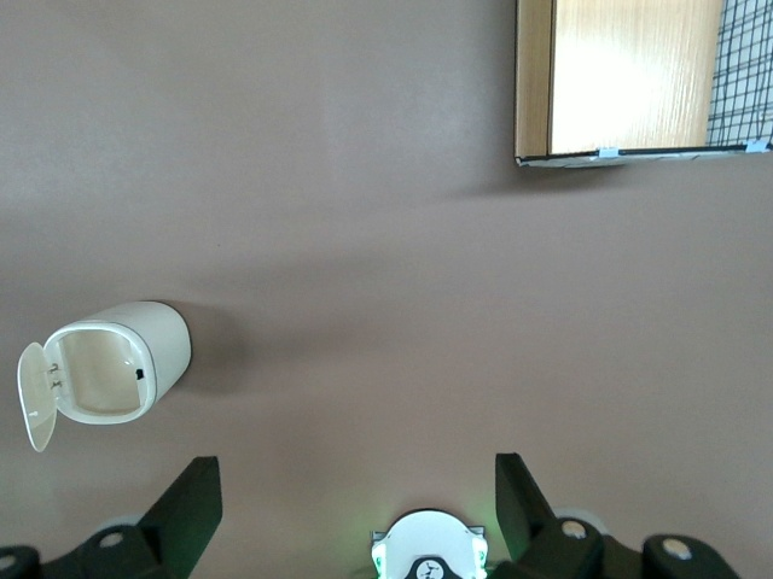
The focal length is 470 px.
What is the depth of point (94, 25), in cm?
59.4
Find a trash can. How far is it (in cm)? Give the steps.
Location: (103, 368)
Endpoints: (20, 398), (188, 340)
Size in pixels = sqrt((188 - 20)**2 + (398 - 340)**2) = 178 px
Actual size ~ 20.9 cm
Depth = focal length * actual size / size in pixels = 470 * 20.9 / 178 = 55.2 cm
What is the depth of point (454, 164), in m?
0.63
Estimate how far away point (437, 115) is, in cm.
61.1
